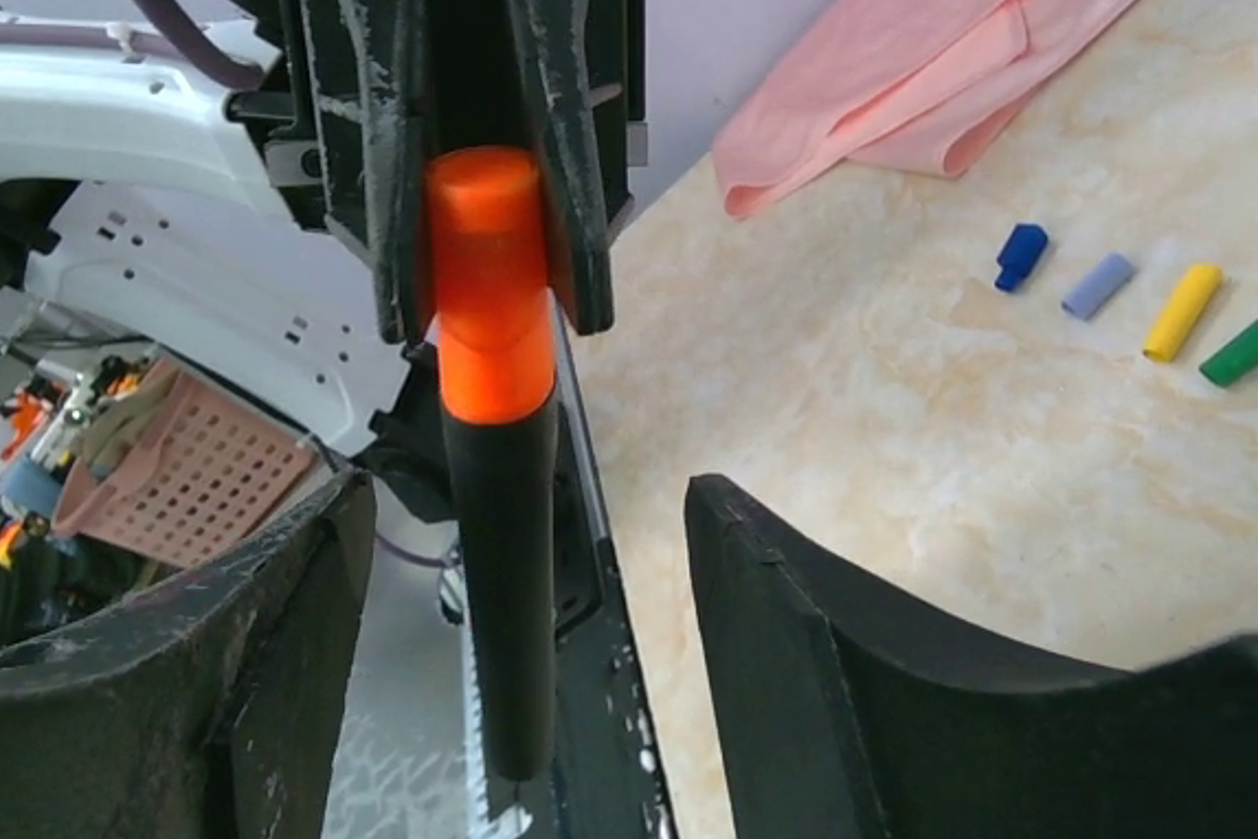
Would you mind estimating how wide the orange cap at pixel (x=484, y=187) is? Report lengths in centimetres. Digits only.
1.5
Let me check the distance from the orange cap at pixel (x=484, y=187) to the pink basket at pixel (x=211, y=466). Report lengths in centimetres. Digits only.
88.5
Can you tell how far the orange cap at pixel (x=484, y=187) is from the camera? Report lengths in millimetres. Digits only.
107
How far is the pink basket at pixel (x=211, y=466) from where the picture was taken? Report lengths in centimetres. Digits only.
90.8
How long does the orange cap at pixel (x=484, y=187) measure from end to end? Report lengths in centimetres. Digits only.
3.7
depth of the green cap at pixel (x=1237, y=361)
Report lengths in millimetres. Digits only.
313
